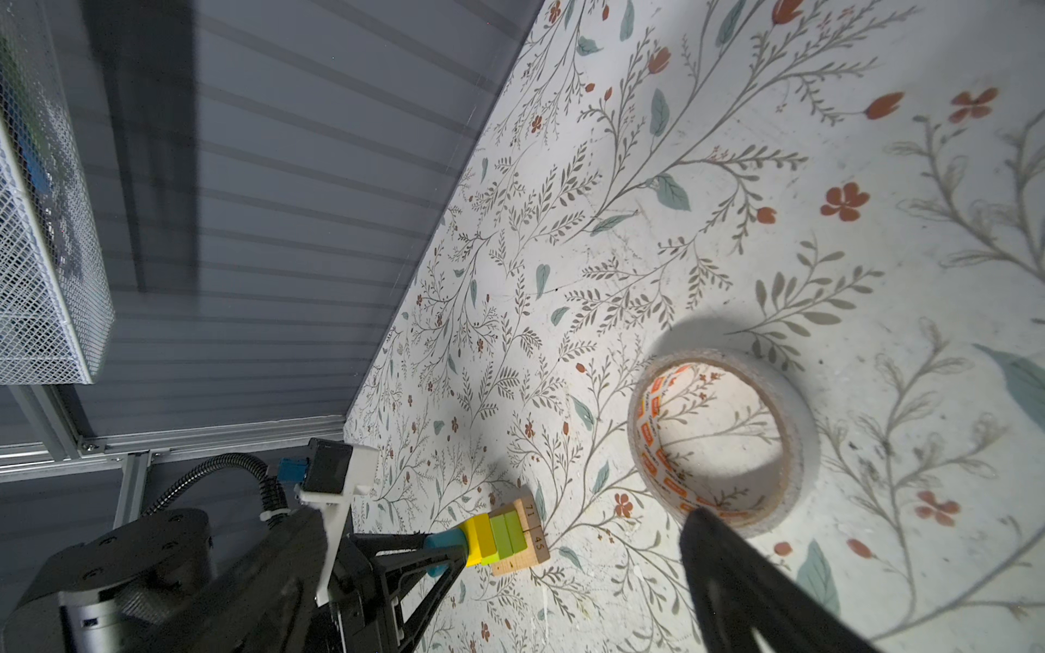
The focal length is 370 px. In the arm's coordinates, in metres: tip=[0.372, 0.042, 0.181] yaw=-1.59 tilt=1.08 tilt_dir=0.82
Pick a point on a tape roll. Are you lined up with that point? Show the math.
Tape roll: pixel (713, 400)
Spot straight below the gripper: (761, 452)
Gap right in the image: about -0.021 m
Gap up in the image: about 0.025 m
Image right, in the arm's axes = (cos(yaw), sin(yaw)) = (cos(-1.59), sin(-1.59)) = (-0.019, -1.000)
Image up, in the arm's axes = (-sin(yaw), cos(yaw)) = (1.000, -0.019)
Move = gap right * image right + gap up * image up = -0.021 * (-0.019, -1.000) + 0.025 * (1.000, -0.019) = (0.025, 0.021) m
Target = tip + move = (0.372, 0.042) + (0.025, 0.021) = (0.397, 0.063) m
Length of the move = sqrt(0.025^2 + 0.021^2) = 0.033 m
Lined up (within 0.02 m)? 0.033 >= 0.02, so no
